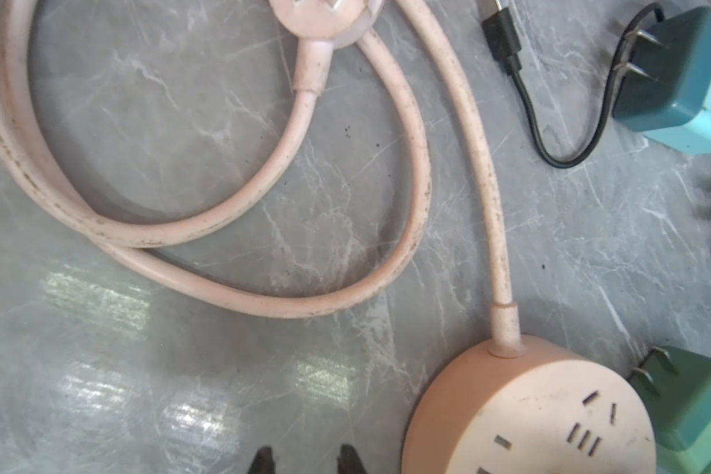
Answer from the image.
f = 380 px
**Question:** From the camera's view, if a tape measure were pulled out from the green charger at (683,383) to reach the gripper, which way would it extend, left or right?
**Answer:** left

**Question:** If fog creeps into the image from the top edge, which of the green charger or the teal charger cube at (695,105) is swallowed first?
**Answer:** the teal charger cube

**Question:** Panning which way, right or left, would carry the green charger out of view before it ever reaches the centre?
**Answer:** left

